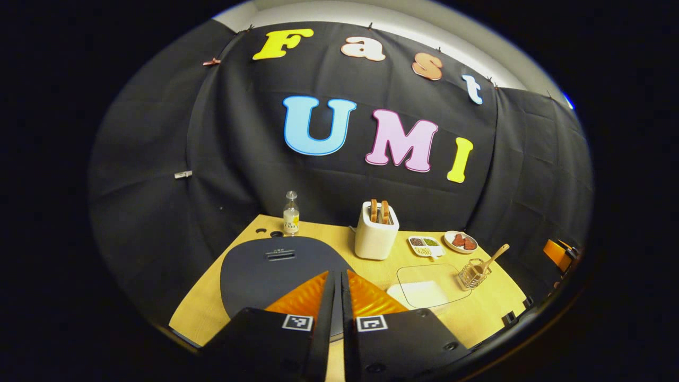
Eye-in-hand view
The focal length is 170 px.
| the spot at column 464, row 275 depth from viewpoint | 40 centimetres |
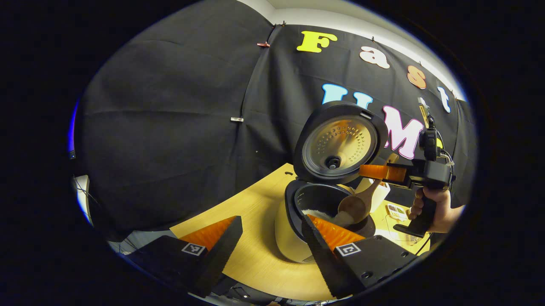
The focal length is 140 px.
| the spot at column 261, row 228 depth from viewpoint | 35 centimetres |
